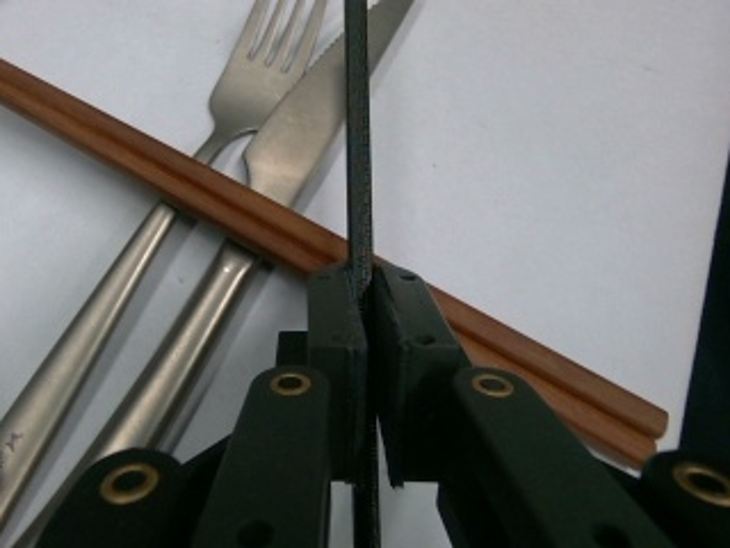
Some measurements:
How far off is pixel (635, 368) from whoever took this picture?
The camera's distance to pixel (635, 368) comes out to 5.1in.
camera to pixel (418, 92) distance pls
Measured from the camera, pixel (418, 92) is 6.2in away.
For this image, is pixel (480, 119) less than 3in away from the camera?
No.
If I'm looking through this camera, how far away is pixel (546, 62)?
The distance from the camera to pixel (546, 62) is 6.8in.
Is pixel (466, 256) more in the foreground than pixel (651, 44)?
Yes.
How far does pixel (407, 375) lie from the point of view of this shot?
The distance between the lens and pixel (407, 375) is 2.9in.
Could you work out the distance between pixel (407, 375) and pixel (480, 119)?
In the real scene, pixel (407, 375) and pixel (480, 119) are separated by 4.3in, point to point.
